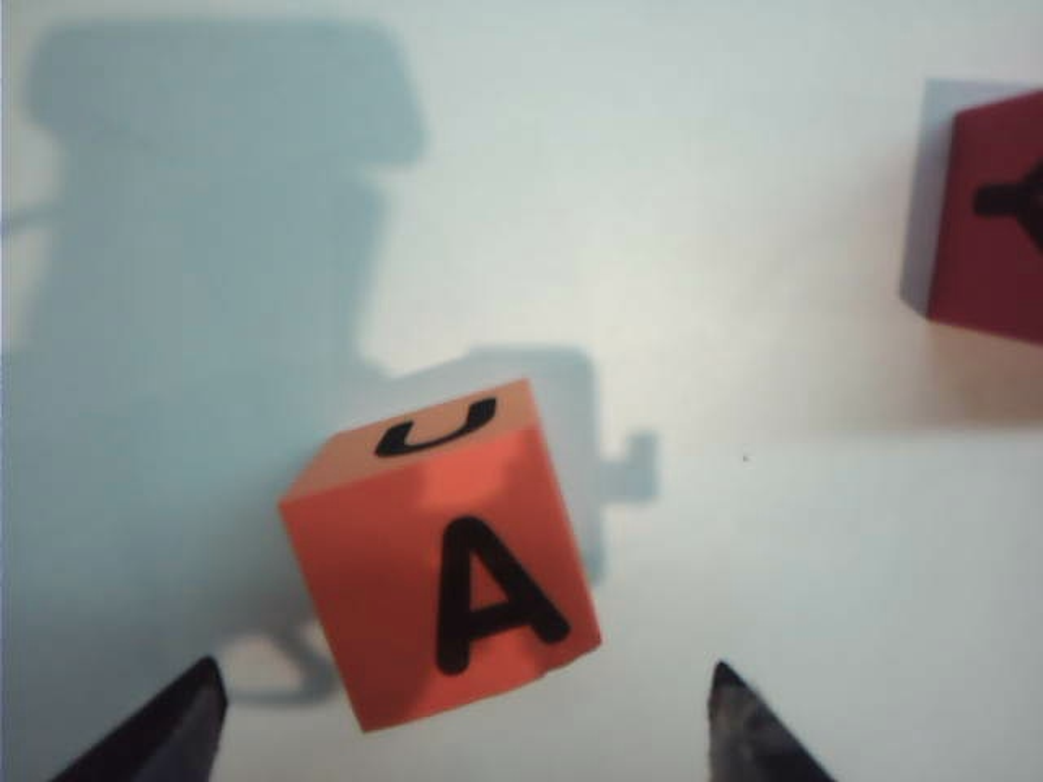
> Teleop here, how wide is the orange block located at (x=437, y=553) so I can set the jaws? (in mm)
about 53 mm
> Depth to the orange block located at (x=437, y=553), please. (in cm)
about 14.4 cm
